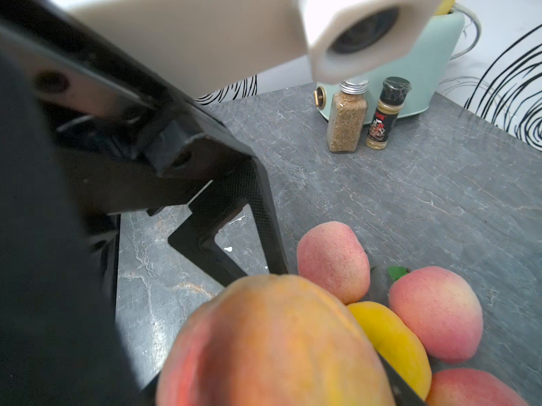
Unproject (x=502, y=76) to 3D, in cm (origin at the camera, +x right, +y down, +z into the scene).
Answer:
(48.3, -24.6, 45.9)

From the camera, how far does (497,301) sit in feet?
0.81

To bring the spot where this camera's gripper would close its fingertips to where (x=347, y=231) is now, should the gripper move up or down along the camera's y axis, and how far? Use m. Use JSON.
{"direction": "up", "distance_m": 0.023}

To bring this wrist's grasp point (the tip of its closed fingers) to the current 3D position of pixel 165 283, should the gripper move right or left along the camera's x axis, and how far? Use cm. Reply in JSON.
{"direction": "left", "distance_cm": 13.1}

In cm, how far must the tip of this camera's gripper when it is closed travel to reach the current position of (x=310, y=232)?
15.8

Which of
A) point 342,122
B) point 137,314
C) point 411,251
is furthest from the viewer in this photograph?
point 342,122

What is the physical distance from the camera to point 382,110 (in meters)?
0.37

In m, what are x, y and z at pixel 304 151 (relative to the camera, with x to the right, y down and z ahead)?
(0.062, -0.090, 0.420)

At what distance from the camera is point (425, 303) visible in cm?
19.2

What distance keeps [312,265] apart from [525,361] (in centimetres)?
22.5

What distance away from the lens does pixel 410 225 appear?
1.030ft

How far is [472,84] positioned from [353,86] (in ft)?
1.29

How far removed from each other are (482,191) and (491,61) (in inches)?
12.76

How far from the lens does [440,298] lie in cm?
18.8

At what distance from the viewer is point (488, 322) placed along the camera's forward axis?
0.24m

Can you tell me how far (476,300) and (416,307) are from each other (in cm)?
5.0

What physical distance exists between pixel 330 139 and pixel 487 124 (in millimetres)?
346

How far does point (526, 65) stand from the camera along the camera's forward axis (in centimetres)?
42.4

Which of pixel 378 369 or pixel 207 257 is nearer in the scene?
pixel 378 369

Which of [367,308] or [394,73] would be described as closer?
[367,308]

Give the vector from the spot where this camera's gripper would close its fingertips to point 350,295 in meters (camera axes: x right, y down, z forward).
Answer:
(0.073, 0.032, 0.118)

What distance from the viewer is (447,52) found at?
15.17 inches

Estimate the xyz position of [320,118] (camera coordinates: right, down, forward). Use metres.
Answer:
(0.108, -0.170, 0.487)

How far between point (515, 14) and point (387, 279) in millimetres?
561

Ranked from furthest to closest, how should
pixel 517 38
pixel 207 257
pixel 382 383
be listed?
pixel 517 38 → pixel 207 257 → pixel 382 383

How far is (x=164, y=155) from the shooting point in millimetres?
72
